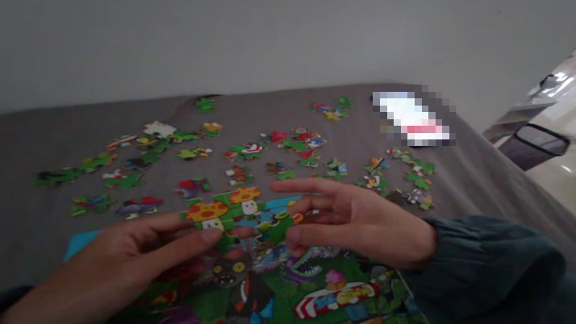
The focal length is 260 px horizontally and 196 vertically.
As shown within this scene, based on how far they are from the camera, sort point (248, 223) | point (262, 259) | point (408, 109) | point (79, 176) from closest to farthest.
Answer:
point (248, 223) → point (262, 259) → point (79, 176) → point (408, 109)

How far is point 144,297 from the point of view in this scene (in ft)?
0.76

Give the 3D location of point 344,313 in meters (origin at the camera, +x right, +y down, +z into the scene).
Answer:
(0.049, 0.175, 0.217)

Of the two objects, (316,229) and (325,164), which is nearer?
(316,229)

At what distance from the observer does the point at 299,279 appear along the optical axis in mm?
237

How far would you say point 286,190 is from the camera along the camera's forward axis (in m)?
0.23

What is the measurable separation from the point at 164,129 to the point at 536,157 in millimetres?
1463

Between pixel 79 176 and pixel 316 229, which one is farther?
pixel 79 176

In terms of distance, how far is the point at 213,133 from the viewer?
377 millimetres

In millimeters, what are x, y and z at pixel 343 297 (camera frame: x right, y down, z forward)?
(50, 163, 227)

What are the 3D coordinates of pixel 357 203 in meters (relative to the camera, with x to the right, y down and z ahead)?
(0.055, 0.043, 0.197)

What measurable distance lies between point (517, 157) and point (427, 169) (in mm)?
1187

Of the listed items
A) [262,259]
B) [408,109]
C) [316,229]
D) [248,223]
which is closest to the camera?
[316,229]

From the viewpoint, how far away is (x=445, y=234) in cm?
17.1

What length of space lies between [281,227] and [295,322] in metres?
0.11

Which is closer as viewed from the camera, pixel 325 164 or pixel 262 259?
pixel 262 259

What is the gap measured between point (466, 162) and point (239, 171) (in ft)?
1.05

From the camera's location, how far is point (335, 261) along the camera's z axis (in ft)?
0.81

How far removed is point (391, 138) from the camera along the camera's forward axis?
0.38 metres

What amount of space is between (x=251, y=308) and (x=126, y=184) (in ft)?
0.71

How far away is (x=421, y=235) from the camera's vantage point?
0.17m

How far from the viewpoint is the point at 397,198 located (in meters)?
0.30

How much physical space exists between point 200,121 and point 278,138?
0.388 ft
